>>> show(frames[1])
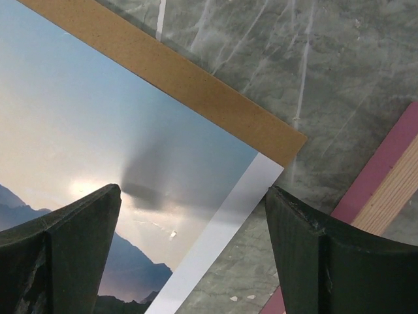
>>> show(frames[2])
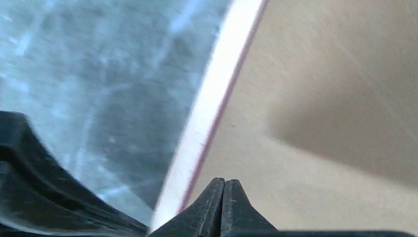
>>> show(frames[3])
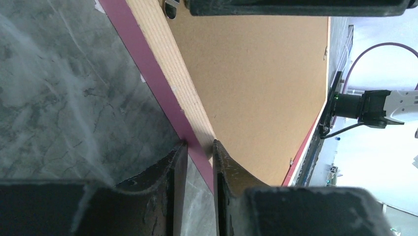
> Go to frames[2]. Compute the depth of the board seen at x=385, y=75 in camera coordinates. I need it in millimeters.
I'd say 152 mm.
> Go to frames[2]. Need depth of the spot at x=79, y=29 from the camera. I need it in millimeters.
Maybe 244 mm.
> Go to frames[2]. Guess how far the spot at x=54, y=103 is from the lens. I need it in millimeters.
Its depth is about 276 mm.
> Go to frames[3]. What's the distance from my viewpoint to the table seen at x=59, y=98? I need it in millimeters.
89 mm, roughly.
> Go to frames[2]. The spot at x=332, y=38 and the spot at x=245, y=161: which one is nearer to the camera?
That's the spot at x=332, y=38.
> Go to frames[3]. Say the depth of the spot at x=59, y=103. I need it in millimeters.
Maybe 89 mm.
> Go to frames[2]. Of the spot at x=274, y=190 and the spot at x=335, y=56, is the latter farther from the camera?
nope
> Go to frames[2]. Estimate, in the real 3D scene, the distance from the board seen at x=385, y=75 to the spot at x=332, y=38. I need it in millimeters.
They're about 30 mm apart.
